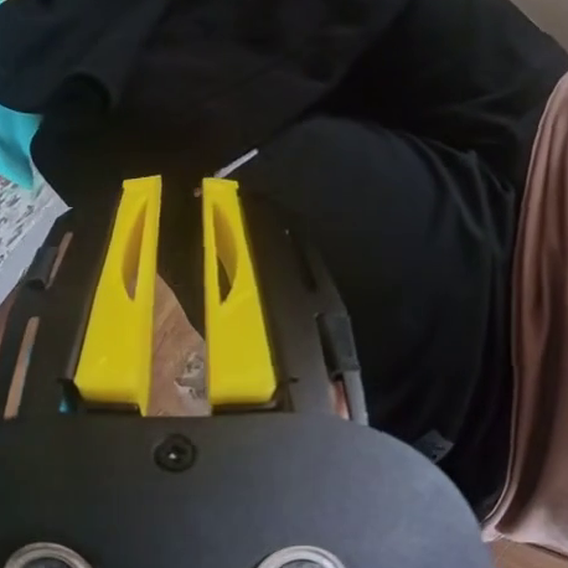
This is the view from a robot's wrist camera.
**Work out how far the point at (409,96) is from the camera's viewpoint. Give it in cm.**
29 centimeters.

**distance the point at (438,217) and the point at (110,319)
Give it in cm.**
22 centimeters.

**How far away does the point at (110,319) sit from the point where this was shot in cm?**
7 centimeters.

